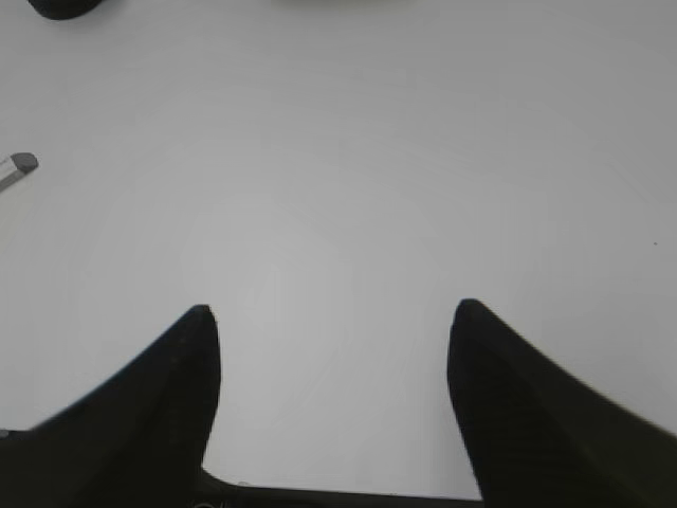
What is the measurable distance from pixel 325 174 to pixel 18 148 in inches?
10.02

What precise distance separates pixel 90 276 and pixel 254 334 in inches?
5.17

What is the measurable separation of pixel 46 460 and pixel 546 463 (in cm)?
6.5

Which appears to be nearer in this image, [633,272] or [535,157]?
[633,272]

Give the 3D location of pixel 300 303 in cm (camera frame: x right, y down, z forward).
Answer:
(-2.7, 4.6, 35.1)

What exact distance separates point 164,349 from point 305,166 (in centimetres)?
30.3

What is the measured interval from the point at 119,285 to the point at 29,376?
0.082 metres

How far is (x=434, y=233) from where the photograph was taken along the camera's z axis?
358 millimetres

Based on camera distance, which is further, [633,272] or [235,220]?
[235,220]

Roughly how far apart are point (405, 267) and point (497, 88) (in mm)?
159

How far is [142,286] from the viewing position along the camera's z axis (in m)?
0.369

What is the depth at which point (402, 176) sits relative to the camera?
377 millimetres

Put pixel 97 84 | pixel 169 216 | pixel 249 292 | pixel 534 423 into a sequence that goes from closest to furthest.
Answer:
pixel 534 423 < pixel 249 292 < pixel 169 216 < pixel 97 84

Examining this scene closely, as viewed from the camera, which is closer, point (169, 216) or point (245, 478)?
point (245, 478)

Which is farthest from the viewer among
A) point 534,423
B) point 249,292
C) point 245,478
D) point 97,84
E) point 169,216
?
point 97,84

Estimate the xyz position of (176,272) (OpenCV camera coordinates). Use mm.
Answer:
(-117, 27, 370)

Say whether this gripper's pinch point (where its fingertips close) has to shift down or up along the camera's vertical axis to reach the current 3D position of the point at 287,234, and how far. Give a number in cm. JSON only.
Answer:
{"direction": "up", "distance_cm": 2.6}

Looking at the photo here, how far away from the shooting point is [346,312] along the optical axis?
1.131 ft

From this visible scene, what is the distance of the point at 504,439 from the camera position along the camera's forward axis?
89 mm

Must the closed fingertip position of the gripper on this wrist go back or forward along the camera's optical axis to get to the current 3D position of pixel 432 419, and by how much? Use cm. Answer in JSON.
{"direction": "forward", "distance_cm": 19.4}

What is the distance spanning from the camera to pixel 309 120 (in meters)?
0.404

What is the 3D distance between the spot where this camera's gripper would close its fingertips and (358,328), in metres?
0.222

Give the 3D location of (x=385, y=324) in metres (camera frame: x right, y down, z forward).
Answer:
(0.029, 0.059, 0.339)

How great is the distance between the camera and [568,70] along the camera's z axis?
39.4 centimetres

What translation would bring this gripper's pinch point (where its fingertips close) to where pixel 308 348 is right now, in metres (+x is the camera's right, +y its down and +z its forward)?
(-0.020, 0.049, 0.217)

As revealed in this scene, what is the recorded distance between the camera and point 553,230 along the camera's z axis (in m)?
0.350

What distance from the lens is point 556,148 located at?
0.371 metres
